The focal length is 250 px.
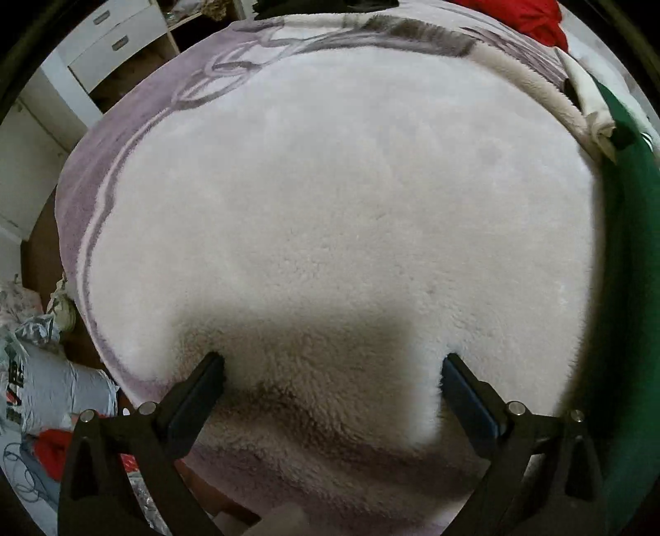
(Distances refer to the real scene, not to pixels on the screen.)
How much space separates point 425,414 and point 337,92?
0.25 meters

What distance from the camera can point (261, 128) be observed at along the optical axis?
0.17m

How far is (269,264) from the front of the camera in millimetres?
131

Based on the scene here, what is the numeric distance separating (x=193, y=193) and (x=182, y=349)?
0.10m

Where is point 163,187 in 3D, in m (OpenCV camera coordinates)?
(-0.130, -0.072, 0.157)

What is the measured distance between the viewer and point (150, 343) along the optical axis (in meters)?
0.12

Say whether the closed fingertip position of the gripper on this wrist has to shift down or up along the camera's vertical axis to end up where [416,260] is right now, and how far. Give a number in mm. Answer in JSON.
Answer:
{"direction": "up", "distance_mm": 45}

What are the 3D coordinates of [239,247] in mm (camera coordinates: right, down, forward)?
(-52, -19, 136)

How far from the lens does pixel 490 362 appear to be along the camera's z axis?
108mm

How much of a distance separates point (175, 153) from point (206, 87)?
0.12 meters

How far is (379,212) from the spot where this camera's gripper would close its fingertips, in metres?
0.08

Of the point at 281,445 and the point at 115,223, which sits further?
the point at 115,223

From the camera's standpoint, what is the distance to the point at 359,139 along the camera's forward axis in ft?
0.53

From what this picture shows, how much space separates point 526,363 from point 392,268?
0.10 metres

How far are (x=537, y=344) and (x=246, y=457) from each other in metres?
0.17

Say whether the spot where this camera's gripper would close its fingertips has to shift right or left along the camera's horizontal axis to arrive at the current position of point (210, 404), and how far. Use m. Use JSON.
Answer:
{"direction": "left", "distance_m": 0.053}

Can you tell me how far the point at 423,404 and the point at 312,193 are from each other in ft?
0.42

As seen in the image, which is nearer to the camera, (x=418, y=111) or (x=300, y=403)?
(x=300, y=403)

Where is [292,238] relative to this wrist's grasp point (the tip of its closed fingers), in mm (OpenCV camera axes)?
(-21, -58, 5)

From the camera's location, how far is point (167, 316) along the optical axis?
124 millimetres

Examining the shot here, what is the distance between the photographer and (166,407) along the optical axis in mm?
70

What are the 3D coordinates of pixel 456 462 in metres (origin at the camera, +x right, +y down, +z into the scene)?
(0.063, 0.091, 0.092)

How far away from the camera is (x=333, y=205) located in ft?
0.47

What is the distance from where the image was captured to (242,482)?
0.09 meters
